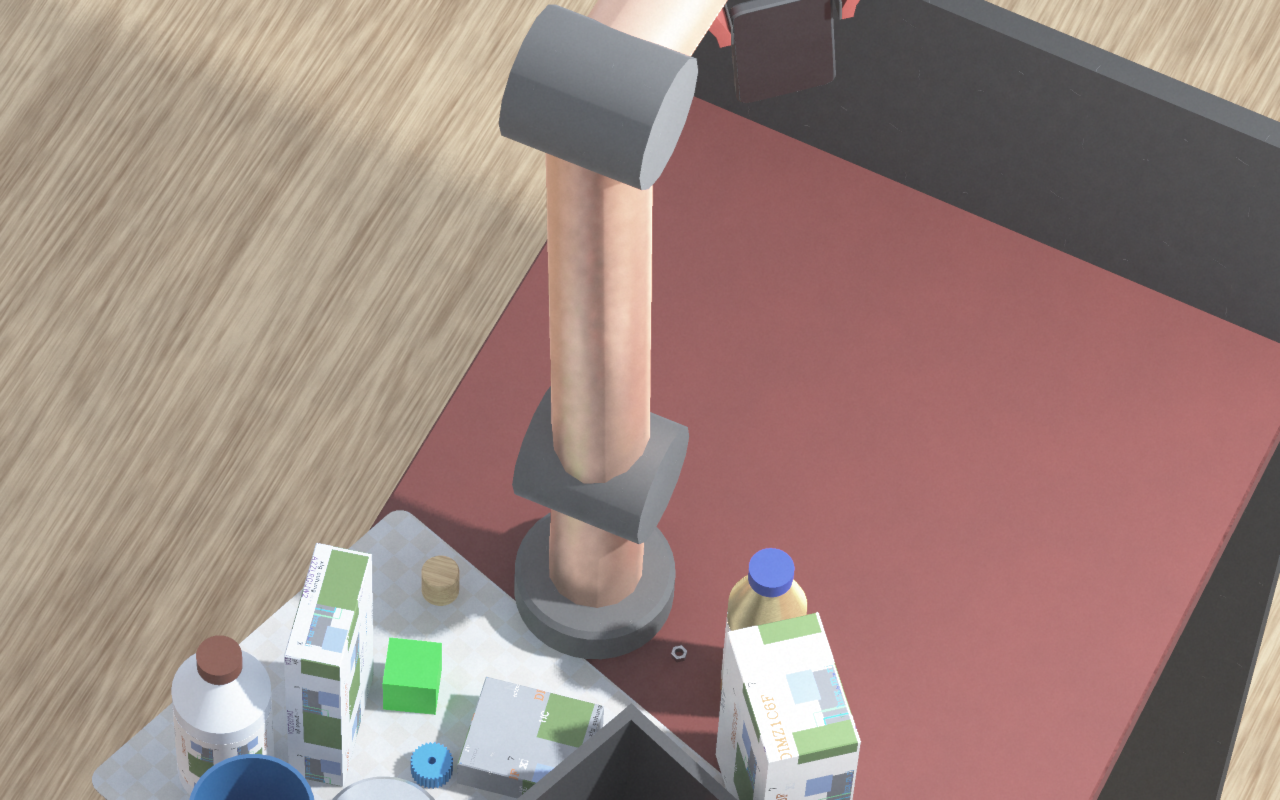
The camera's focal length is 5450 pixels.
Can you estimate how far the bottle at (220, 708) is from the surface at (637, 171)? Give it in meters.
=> 0.58m
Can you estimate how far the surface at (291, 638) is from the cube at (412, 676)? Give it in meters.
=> 0.16m
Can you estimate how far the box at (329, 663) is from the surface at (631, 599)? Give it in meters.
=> 0.27m
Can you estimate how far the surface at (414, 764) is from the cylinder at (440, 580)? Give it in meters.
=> 0.14m
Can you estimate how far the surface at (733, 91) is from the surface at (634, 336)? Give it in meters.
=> 0.58m
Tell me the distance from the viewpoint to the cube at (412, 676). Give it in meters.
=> 3.67m
